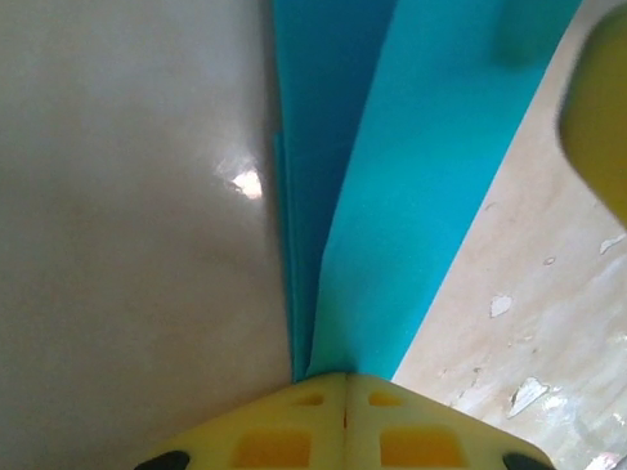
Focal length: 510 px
depth to the teal-blue paper at pixel (426, 134) (cm)	7.5
pixel (431, 211) ↔ the teal-blue paper at pixel (426, 134) distance (cm)	1.4
depth at pixel (376, 375) (cm)	8.9
pixel (207, 466) camera range (cm)	6.4
